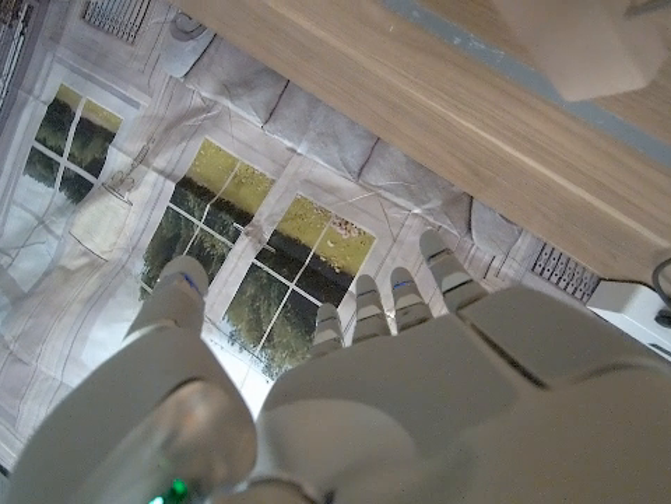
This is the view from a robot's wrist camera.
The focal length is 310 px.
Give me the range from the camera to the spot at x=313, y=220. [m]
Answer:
About 0.497 meters
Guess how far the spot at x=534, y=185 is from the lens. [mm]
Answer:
About 363 millimeters
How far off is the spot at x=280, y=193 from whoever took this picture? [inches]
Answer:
About 20.3 inches
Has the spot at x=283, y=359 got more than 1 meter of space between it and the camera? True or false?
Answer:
False
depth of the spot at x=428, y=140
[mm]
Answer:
About 423 millimeters
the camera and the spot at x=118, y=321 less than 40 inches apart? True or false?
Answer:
True
